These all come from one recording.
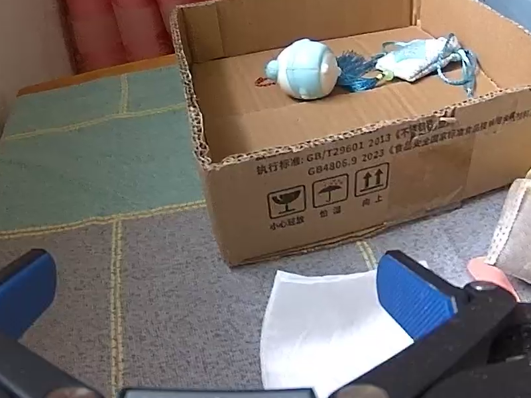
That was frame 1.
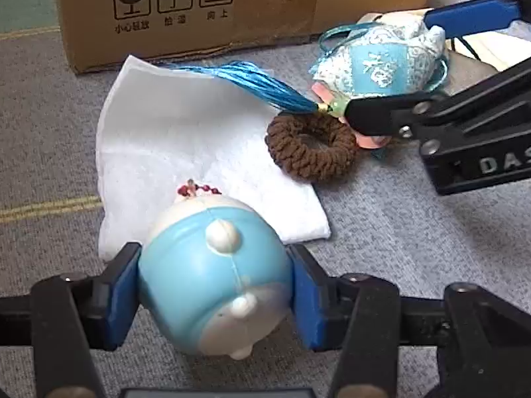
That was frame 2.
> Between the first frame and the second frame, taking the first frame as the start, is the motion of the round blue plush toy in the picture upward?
No.
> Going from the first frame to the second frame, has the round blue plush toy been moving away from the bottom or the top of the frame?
The top.
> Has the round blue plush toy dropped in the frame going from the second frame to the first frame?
No.
